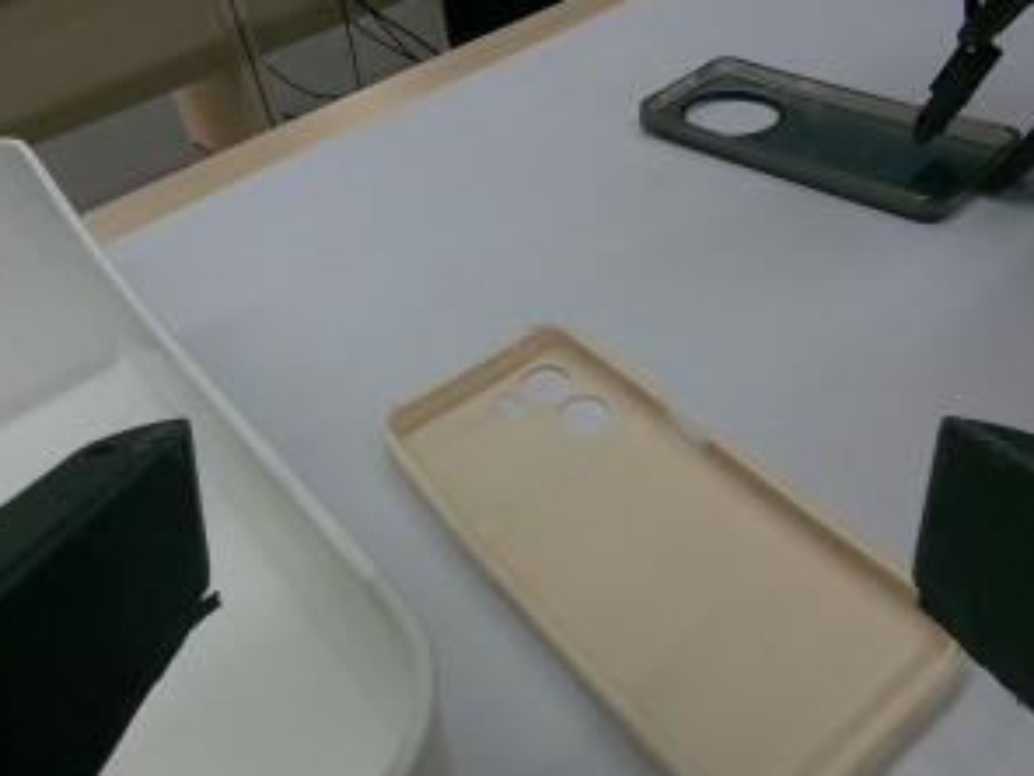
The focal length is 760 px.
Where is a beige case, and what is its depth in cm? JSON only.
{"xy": [742, 630], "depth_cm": 19.3}
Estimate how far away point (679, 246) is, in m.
0.327
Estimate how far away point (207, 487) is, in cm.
25.2
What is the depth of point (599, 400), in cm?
26.1
